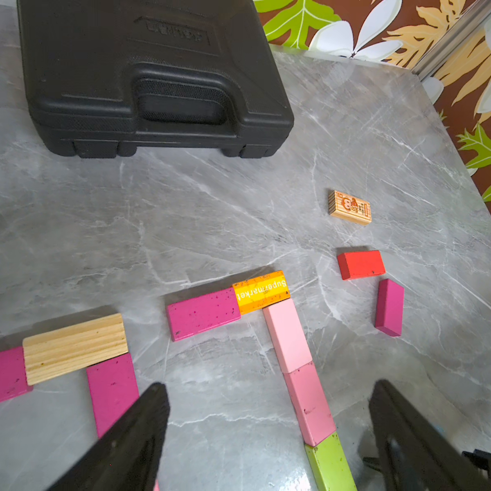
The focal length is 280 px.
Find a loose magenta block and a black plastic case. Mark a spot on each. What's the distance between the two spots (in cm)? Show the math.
Loose magenta block: pixel (390, 307), depth ≈ 33.6 cm
Black plastic case: pixel (150, 76), depth ≈ 24.0 cm
Difference in the image plane ≈ 32.7 cm
Depth difference = 33.6 - 24.0 = 9.6 cm
Straight-line distance = √(difference in the image plane² + depth difference²) = √(32.7² + 9.6²) = 34.1 cm
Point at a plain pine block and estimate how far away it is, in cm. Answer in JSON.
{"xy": [75, 348], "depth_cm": 19.4}
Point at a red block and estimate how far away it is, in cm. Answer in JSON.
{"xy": [361, 264], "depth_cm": 33.8}
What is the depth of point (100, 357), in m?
0.20
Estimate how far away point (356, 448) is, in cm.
27.4
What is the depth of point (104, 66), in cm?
21.8
